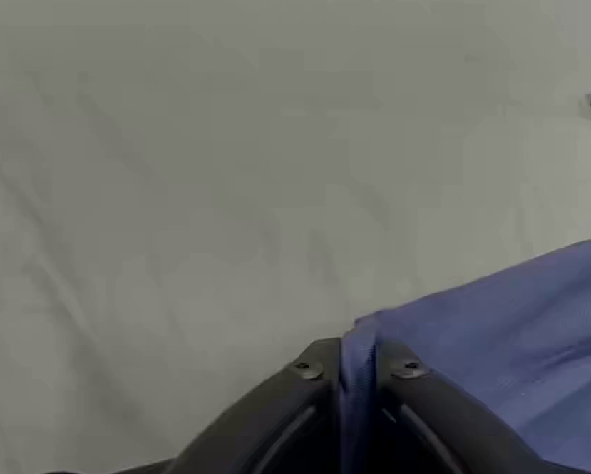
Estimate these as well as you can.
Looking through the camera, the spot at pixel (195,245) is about 8 in away.
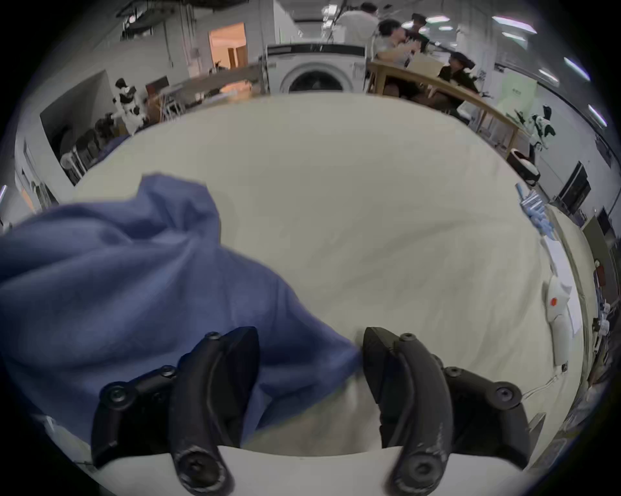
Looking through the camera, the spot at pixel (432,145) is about 11 in away.
